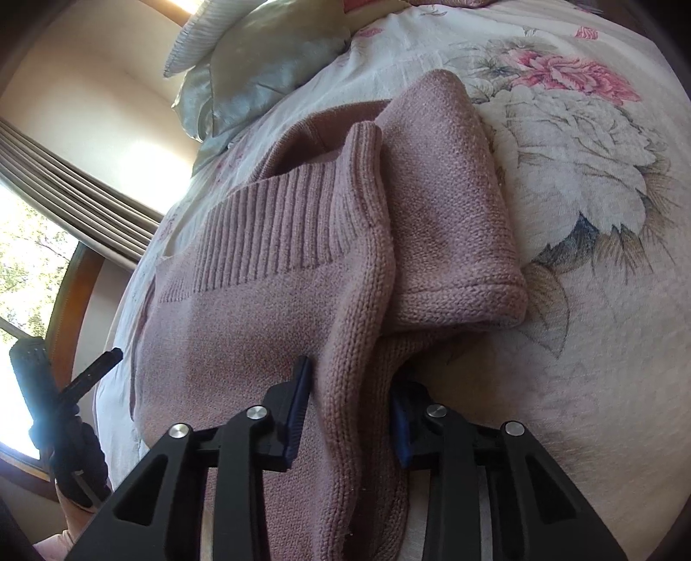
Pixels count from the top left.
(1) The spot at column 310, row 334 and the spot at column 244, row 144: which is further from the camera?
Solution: spot at column 244, row 144
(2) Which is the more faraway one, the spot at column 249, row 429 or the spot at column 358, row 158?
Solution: spot at column 358, row 158
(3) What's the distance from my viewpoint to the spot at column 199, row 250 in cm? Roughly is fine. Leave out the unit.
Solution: 19
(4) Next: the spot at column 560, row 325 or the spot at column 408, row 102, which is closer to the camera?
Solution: spot at column 560, row 325
